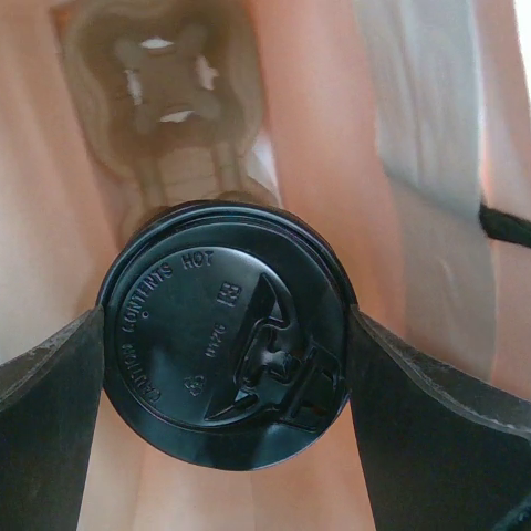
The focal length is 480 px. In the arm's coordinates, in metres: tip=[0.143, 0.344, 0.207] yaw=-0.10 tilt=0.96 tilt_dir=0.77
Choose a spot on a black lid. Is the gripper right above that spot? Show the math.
Black lid: at (228, 292)
Spot straight below the gripper: (225, 319)
Offset right in the image ≈ -0.004 m
Offset up in the image ≈ 0.011 m
Image right, in the arm's axes = (cos(yaw), sin(yaw)) = (cos(-0.10), sin(-0.10)) = (0.995, -0.100)
Image up, in the arm's axes = (-sin(yaw), cos(yaw)) = (0.100, 0.995)
Move = offset right × image right + offset up × image up = -0.004 × (0.995, -0.100) + 0.011 × (0.100, 0.995) = (-0.003, 0.011) m
Goal = tip + move = (0.143, 0.344) + (-0.003, 0.011) = (0.140, 0.355) m
Length of the move = √((-0.003)² + 0.011²) = 0.011 m
Lined up (within 0.02 m)? 0.011 < 0.02, so yes
